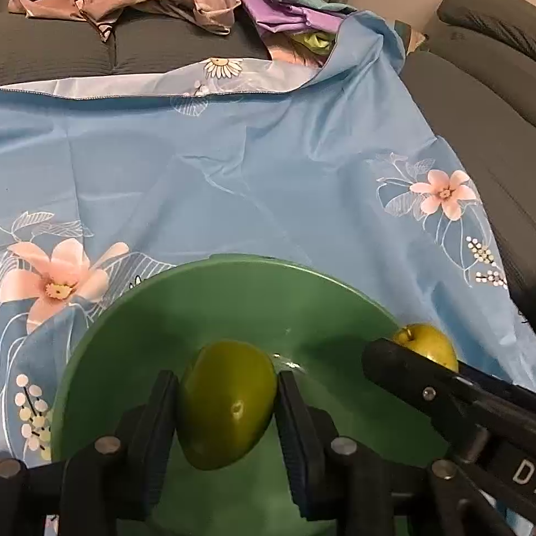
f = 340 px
Using clock directions with 12 straight ahead, is the green bowl at x=129, y=343 nearer 3 o'clock or 9 o'clock for someone in front of the camera facing it? 3 o'clock
Sorting the image centre and the green bowl at x=129, y=343 by x descending, which comes first, the object or the centre? the centre
